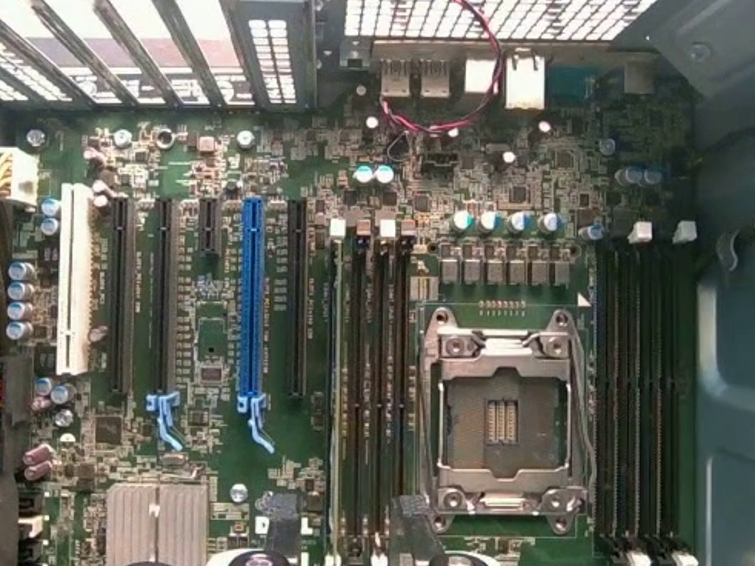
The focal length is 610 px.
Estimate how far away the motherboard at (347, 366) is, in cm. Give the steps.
Physical span ~ 30.5 cm
Edges: (35, 386), (692, 346)
Apparent span = sqrt((692 - 35)**2 + (386 - 346)**2) = 658 px
Depth = focal length * physical span / apparent span = 610 * 30.5 / 658 = 28.3 cm
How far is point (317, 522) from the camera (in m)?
0.28
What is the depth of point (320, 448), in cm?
28.1
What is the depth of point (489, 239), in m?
0.28
